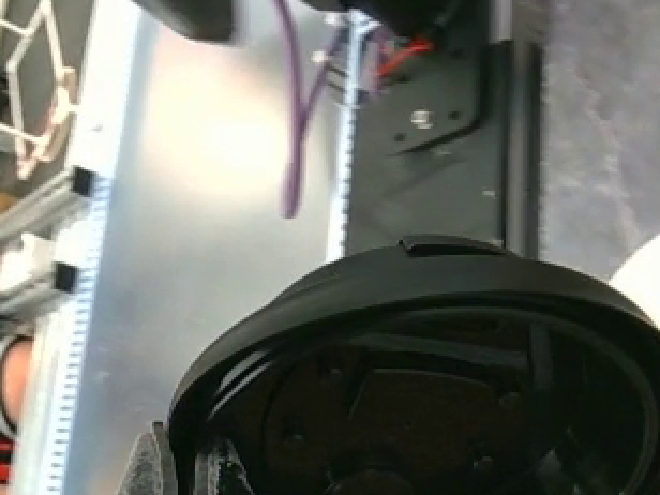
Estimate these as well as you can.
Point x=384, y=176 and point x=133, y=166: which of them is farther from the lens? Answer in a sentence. That would be point x=133, y=166.
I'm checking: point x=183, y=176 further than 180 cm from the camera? Nope.
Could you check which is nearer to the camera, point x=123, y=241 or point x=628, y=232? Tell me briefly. Point x=628, y=232, I think.
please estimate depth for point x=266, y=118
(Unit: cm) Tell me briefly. About 66.2 cm.
